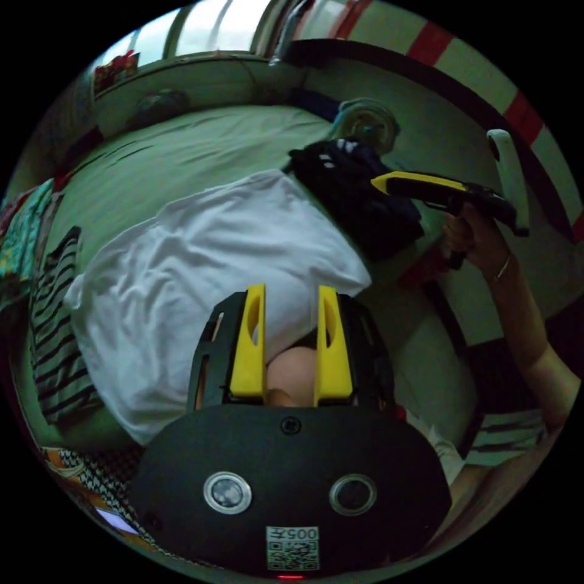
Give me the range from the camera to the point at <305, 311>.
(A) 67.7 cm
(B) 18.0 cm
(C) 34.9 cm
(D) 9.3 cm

C

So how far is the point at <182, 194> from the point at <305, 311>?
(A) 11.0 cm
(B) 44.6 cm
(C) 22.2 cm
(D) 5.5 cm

B

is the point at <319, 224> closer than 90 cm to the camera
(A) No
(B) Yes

B

